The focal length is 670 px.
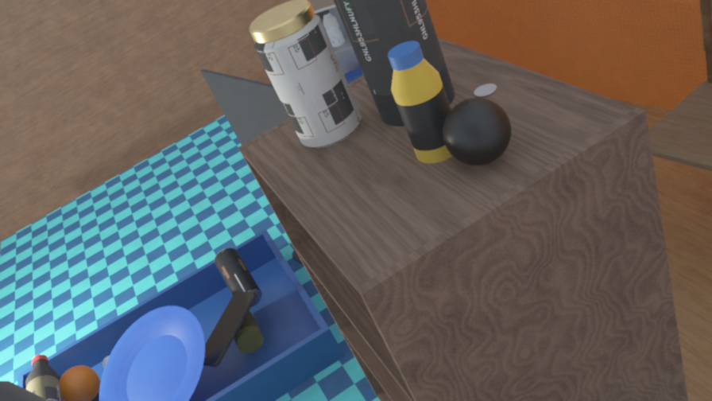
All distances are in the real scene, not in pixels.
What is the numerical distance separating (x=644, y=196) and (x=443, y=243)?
8.71 inches

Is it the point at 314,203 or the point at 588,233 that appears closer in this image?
the point at 588,233

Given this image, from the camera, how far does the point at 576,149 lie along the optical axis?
1.898 feet

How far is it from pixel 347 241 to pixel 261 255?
3.067 ft

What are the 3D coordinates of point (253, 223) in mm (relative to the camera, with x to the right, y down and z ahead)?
(-259, 59, 1679)

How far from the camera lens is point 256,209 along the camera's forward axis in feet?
5.672

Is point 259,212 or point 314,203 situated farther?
point 259,212

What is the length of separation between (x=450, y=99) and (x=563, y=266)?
0.718ft

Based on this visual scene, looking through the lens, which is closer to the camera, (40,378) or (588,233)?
(588,233)

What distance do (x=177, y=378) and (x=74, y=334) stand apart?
1.635 ft

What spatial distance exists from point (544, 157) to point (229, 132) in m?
1.710

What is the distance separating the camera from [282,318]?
1.344 m

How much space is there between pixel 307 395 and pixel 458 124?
2.403ft

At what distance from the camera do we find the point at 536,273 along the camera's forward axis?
1.999ft

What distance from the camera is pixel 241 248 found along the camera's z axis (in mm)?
1476

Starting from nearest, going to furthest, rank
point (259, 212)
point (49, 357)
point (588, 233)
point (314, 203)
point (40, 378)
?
point (588, 233), point (314, 203), point (40, 378), point (49, 357), point (259, 212)

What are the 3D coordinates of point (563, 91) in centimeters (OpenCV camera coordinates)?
(20.6, -10.8, 66.1)

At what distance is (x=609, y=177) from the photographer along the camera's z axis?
600mm

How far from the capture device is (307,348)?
1161 millimetres

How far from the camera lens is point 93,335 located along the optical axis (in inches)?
55.88

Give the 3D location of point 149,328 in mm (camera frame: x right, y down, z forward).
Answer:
(-405, 252, 1308)

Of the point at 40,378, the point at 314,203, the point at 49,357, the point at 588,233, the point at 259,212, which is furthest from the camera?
the point at 259,212

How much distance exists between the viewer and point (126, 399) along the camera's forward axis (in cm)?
125.2
